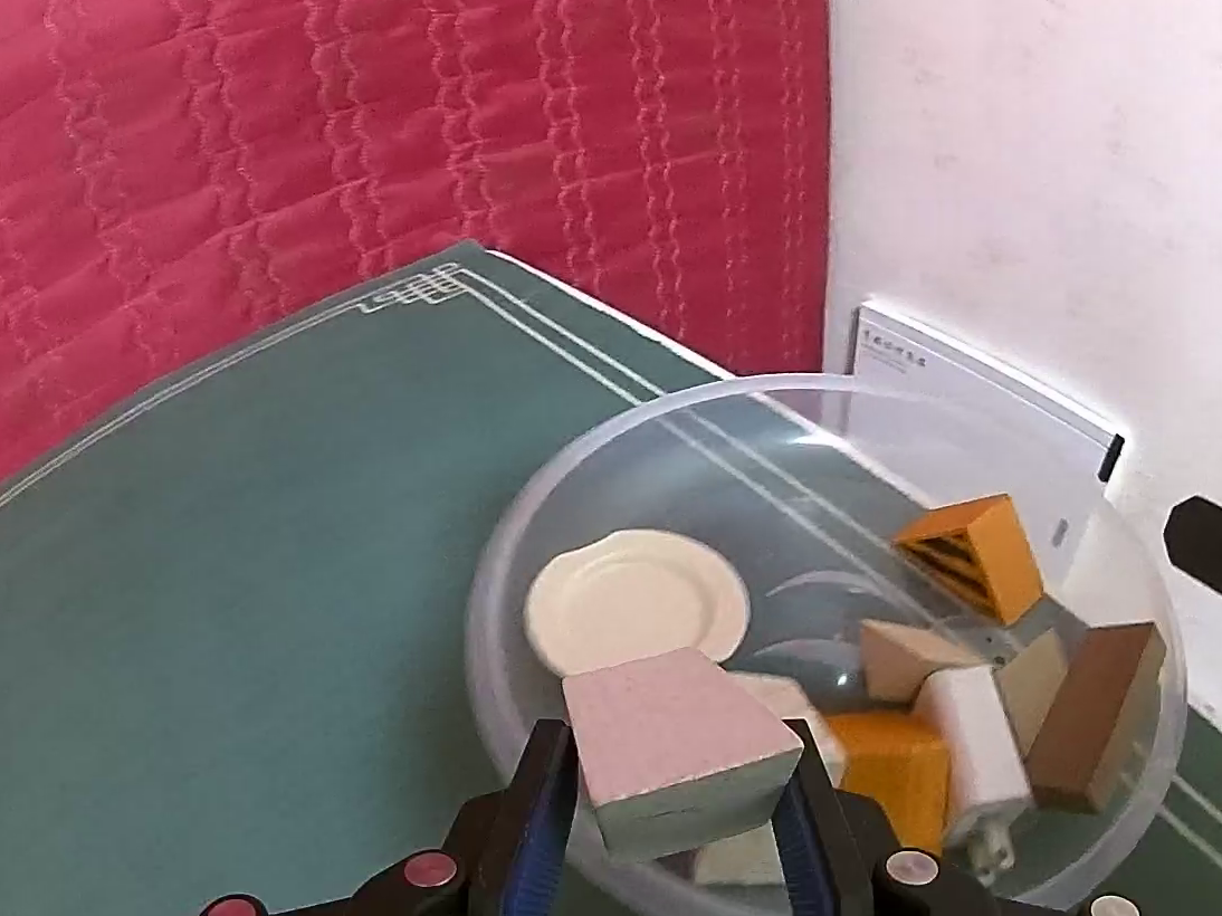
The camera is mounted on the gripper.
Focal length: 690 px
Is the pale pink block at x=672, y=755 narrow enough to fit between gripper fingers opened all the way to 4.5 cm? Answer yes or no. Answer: yes
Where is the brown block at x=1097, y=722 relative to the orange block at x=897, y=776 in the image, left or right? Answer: right
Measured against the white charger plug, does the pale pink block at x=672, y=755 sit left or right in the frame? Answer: left
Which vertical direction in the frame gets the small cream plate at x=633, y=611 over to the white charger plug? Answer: down
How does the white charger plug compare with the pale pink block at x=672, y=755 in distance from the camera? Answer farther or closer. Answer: farther
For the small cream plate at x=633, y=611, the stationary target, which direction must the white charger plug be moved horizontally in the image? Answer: left
